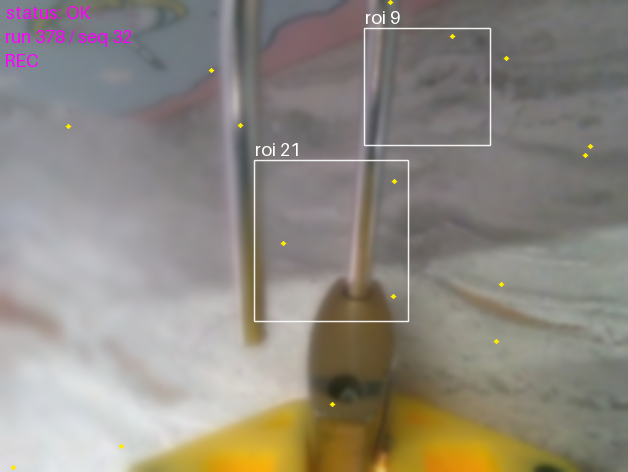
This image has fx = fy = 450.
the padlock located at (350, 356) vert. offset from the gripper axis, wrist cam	Up 3 cm.
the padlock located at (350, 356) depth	7 cm.
